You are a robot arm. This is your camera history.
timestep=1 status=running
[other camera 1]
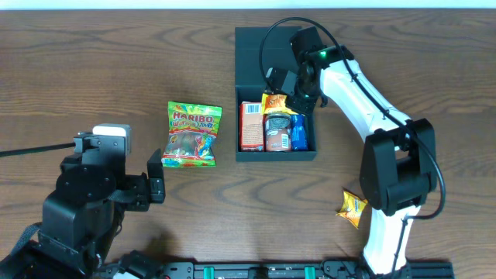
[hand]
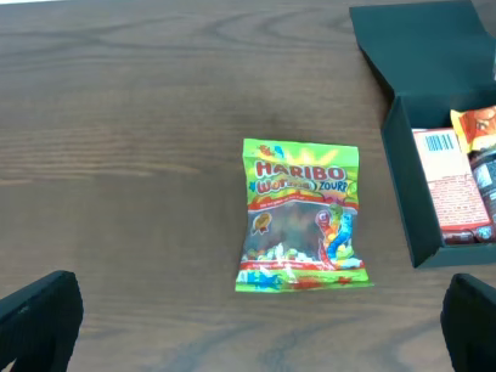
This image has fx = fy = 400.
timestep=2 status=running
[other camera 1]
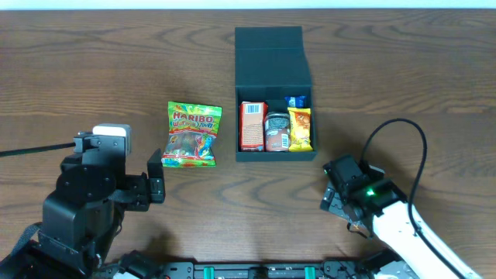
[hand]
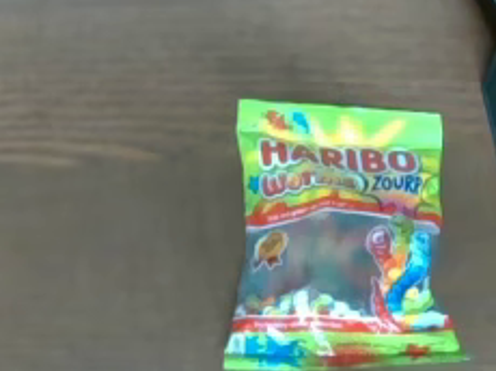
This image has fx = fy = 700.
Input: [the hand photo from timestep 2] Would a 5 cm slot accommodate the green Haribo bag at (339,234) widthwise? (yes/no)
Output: no
